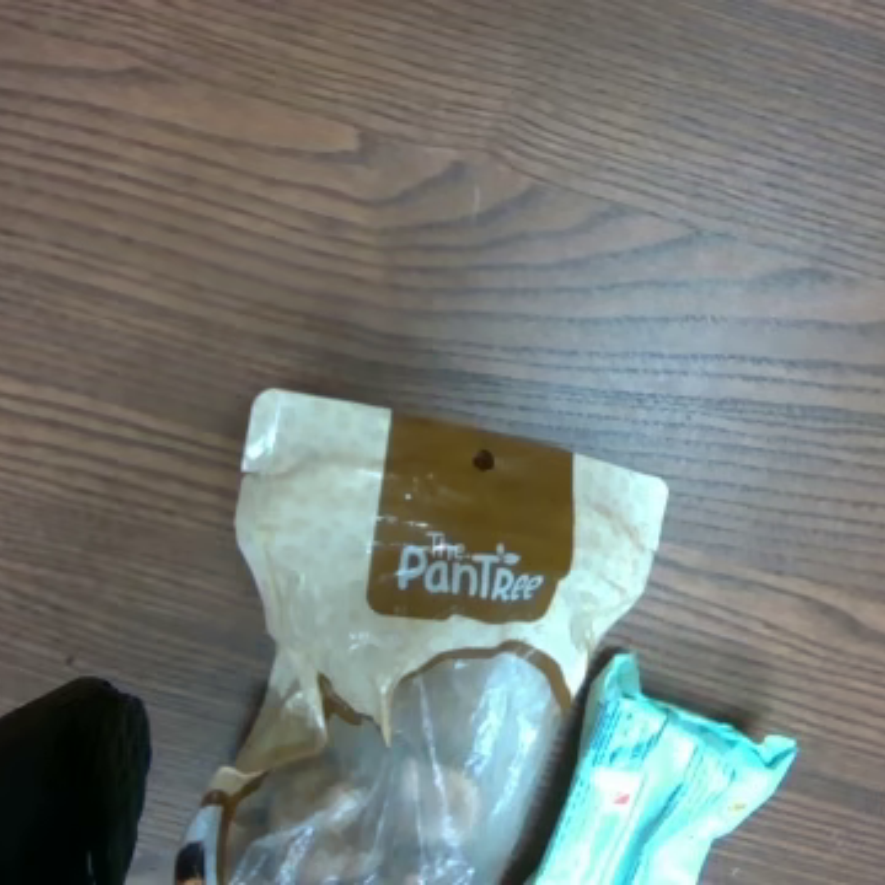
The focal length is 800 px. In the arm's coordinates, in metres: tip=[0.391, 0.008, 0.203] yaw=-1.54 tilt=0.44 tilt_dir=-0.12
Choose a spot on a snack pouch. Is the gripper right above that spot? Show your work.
Snack pouch: pixel (448, 542)
Going straight down, the gripper lands at: (474, 542)
Offset right in the image ~ -0.008 m
Offset up in the image ~ 0.000 m
Image right, in the arm's axes = (cos(yaw), sin(yaw)) = (cos(-1.54), sin(-1.54)) = (0.031, -1.000)
Image up, in the arm's axes = (-sin(yaw), cos(yaw)) = (1.000, 0.031)
Move = offset right * image right + offset up * image up = -0.008 * (0.031, -1.000) + 0.000 * (1.000, 0.031) = (0.000, 0.008) m
Goal = tip + move = (0.391, 0.008) + (0.000, 0.008) = (0.391, 0.016) m
Length of the move = sqrt(0.000**2 + 0.008**2) = 0.008 m
Lined up (within 0.02 m)? 0.008 < 0.02, so yes
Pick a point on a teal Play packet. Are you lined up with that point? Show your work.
Teal Play packet: pixel (677, 775)
Going straight down, the gripper lands at: (474, 542)
Offset right in the image ~ 0.072 m
Offset up in the image ~ -0.084 m
Image right, in the arm's axes = (cos(yaw), sin(yaw)) = (cos(-1.54), sin(-1.54)) = (0.031, -1.000)
Image up, in the arm's axes = (-sin(yaw), cos(yaw)) = (1.000, 0.031)
Move = offset right * image right + offset up * image up = 0.072 * (0.031, -1.000) + (-0.084) * (1.000, 0.031) = (-0.082, -0.075) m
Goal = tip + move = (0.391, 0.008) + (-0.082, -0.075) = (0.309, -0.067) m
Length of the move = sqrt((-0.082)**2 + (-0.075)**2) = 0.111 m
Lined up (within 0.02 m)? 0.111 >= 0.02, so no
